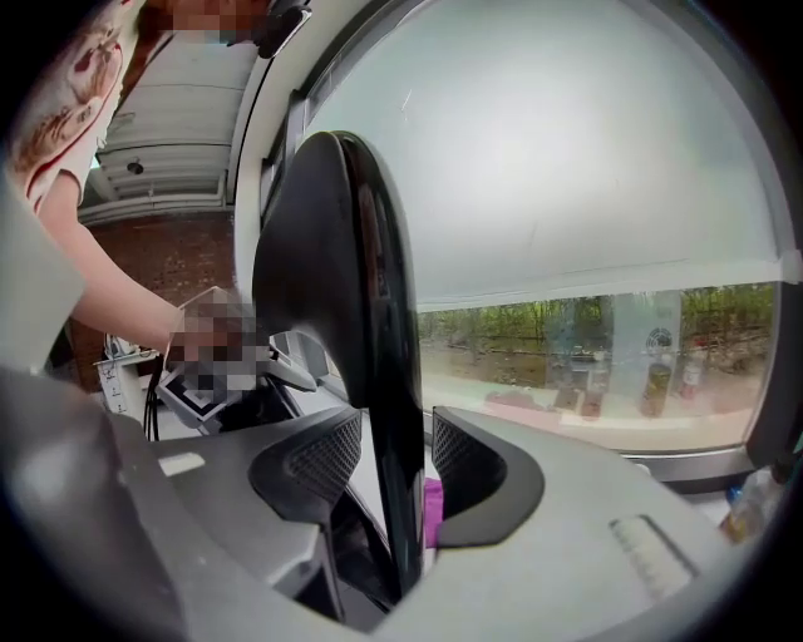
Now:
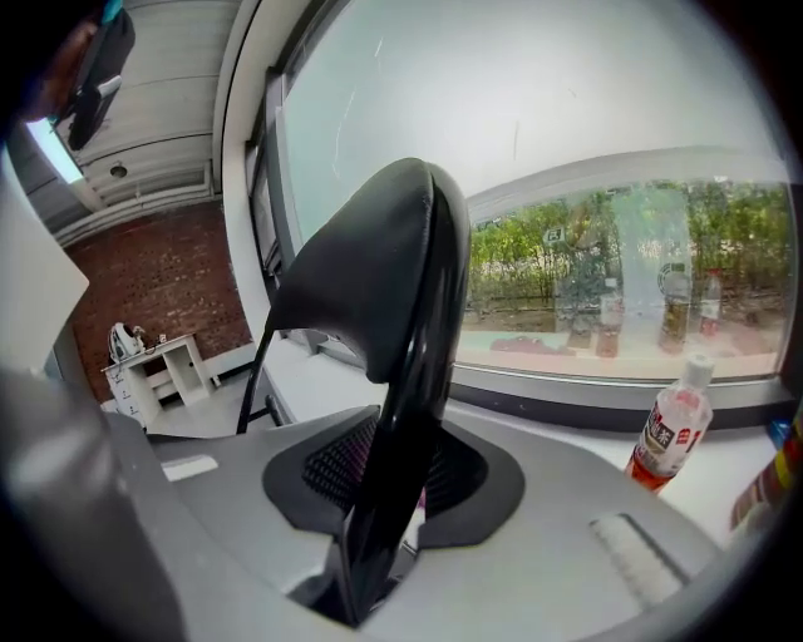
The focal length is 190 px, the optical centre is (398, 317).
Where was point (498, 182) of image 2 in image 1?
[510, 269]
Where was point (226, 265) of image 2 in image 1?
[230, 277]
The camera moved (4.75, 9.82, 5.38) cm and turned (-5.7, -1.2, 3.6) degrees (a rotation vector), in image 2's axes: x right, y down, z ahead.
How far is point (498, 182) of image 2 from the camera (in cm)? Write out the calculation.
In image 1: (510, 269)
Lens distortion: too large to triangulate
Estimated depth ~ 28.0 cm
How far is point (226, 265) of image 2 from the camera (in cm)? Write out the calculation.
In image 1: (230, 277)
Lens distortion: too large to triangulate
Estimated depth ~ 202.2 cm
